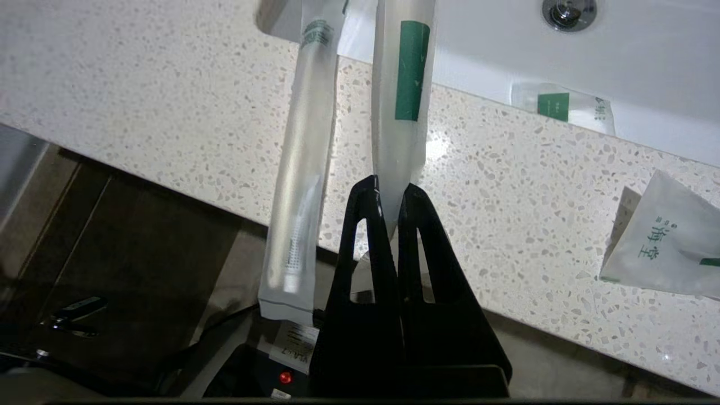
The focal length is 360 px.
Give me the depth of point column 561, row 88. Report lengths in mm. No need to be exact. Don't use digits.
two hundred eighty-two millimetres
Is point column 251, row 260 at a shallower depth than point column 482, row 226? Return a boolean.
false
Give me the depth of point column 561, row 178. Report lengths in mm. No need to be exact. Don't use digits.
two hundred twenty-five millimetres
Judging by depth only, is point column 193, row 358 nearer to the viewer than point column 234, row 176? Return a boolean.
false
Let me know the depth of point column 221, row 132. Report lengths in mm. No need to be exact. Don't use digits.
two hundred fifty-five millimetres
